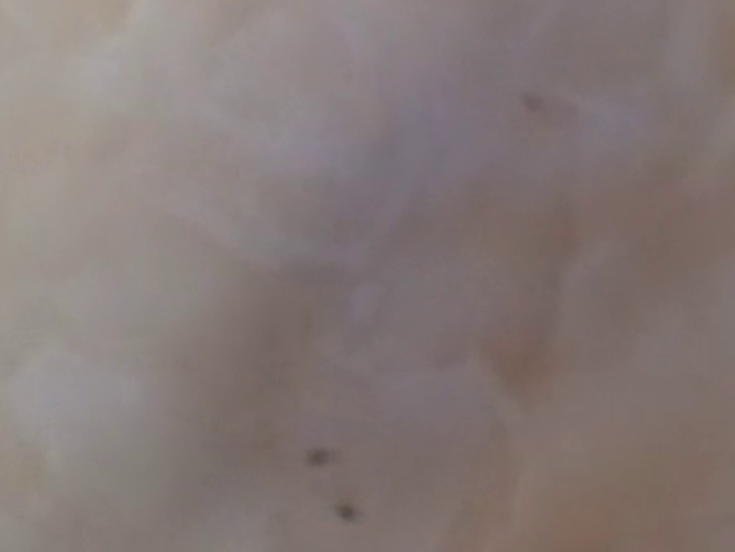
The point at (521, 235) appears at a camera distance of 11.9 centimeters.
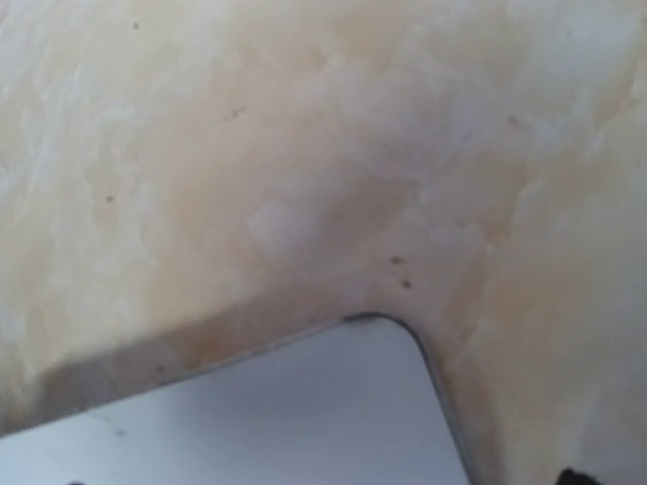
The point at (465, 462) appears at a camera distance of 10.7 centimeters.
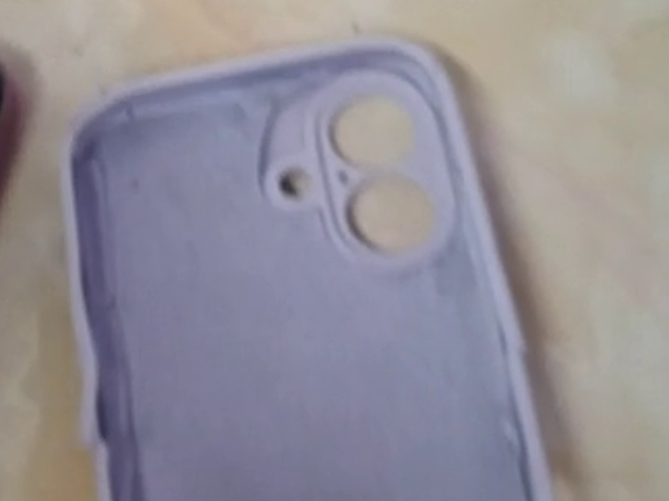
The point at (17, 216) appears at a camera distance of 20.3 centimeters.
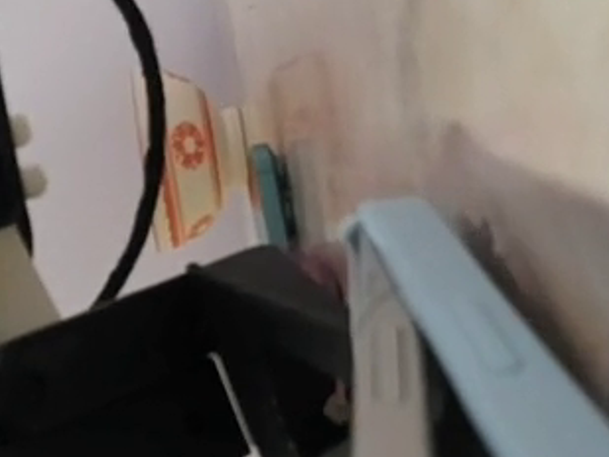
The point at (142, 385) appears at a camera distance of 22.9 centimeters.
